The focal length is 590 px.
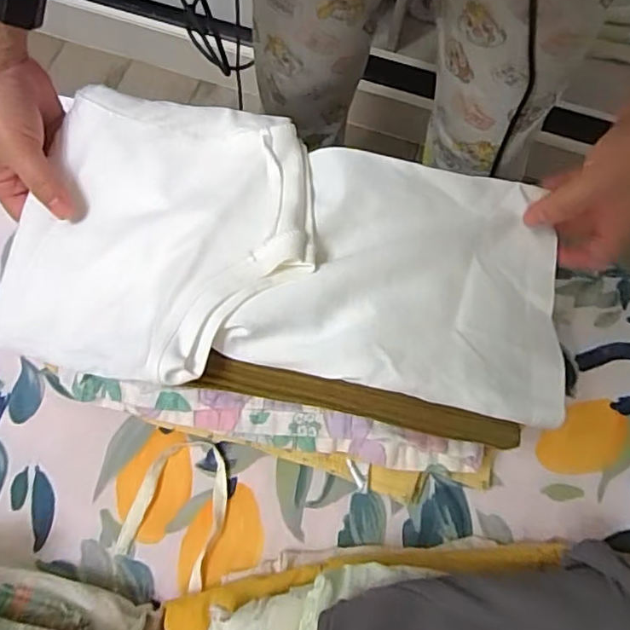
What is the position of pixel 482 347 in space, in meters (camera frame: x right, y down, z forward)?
(0.098, 0.017, 0.359)

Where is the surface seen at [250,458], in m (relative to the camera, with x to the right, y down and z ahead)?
(-0.046, 0.097, 0.425)

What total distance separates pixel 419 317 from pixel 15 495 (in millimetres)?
291

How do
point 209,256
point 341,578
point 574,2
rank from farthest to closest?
point 574,2, point 209,256, point 341,578

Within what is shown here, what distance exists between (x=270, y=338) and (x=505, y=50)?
341 millimetres

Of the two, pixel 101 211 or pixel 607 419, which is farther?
pixel 607 419

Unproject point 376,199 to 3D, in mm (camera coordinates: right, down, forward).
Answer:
(40, -77, 386)

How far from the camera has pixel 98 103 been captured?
0.383 metres

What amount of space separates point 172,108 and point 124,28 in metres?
0.865

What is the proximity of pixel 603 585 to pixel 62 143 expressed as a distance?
1.335ft

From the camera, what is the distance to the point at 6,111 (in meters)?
0.349

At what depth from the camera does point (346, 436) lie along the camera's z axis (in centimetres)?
38.1

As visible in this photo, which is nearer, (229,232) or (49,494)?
(229,232)

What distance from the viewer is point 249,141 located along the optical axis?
0.388 m

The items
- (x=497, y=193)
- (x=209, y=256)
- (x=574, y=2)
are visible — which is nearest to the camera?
(x=209, y=256)

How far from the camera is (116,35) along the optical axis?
1092mm

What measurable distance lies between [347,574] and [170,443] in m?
0.163

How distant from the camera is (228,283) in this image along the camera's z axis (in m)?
0.341

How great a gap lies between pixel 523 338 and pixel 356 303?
10.4 cm

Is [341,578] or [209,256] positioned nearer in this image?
[341,578]

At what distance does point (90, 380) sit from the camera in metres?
0.390

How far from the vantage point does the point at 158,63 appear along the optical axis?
1139mm

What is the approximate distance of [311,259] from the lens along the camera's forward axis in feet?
1.147
